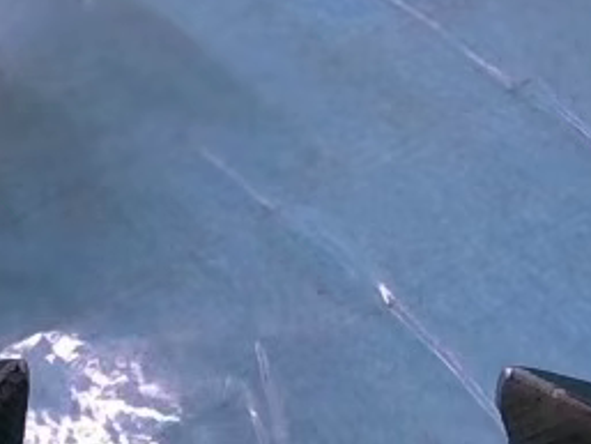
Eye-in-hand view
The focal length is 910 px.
From this vantage point, how far off is the point at (224, 118)? Use millimeters.
236 mm

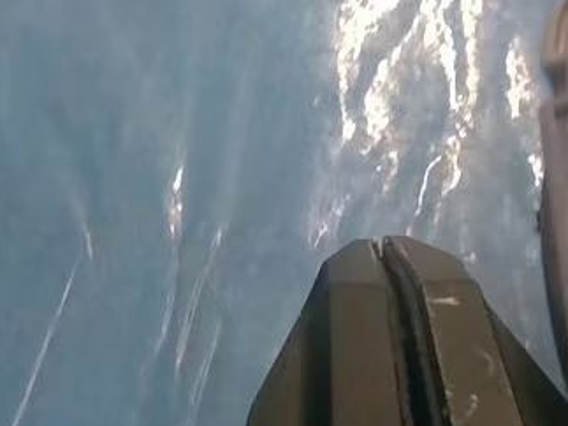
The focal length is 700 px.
From this vantage point, how far off is the point at (449, 85)? Use millimeters.
228 mm

